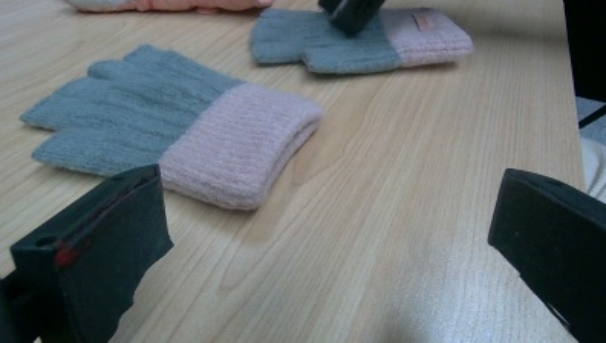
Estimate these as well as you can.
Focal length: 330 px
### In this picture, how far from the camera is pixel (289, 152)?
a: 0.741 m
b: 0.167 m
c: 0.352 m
b: 0.167 m

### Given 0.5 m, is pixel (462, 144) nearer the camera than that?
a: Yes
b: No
a: Yes

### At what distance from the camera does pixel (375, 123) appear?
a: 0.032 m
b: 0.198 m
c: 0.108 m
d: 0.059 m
b: 0.198 m

